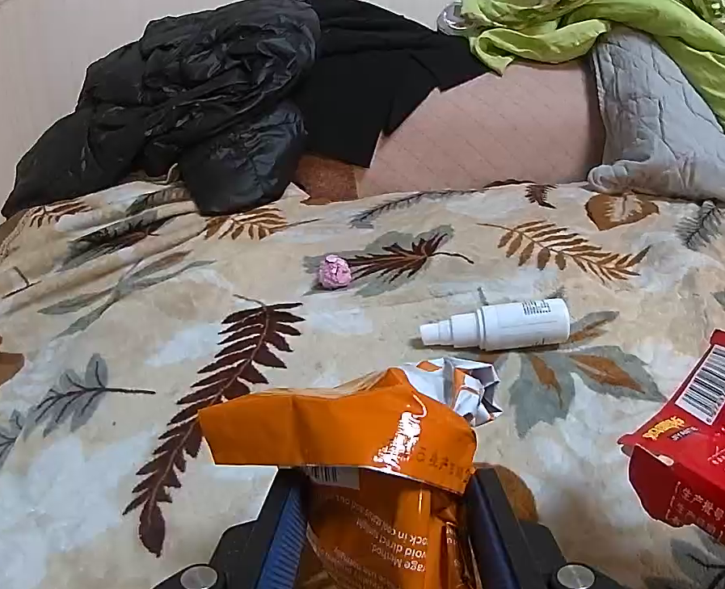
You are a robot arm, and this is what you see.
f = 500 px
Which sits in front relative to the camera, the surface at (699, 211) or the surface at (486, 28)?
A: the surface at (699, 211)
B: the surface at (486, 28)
A: the surface at (699, 211)
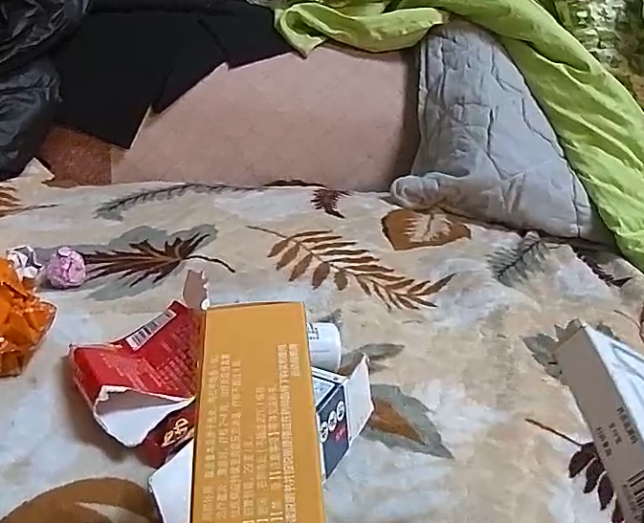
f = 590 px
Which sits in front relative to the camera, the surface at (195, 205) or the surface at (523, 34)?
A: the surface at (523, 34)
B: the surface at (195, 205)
B: the surface at (195, 205)
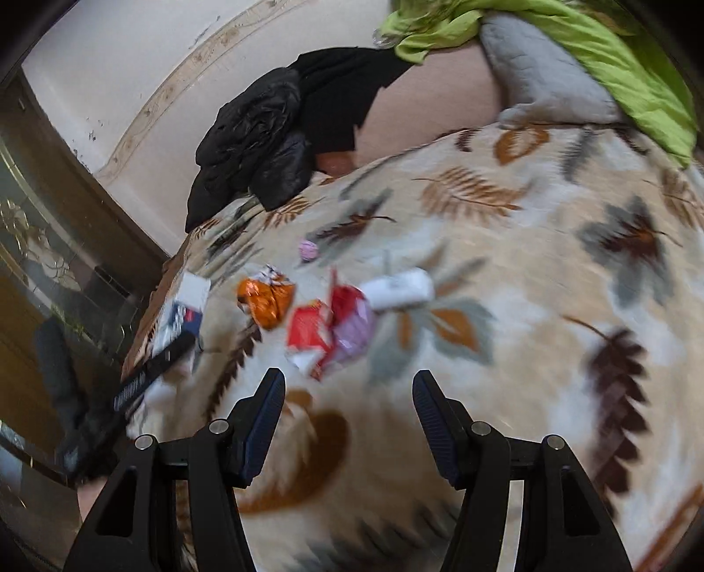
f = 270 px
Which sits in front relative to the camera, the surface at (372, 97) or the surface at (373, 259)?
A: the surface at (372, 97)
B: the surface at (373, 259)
B: the surface at (373, 259)
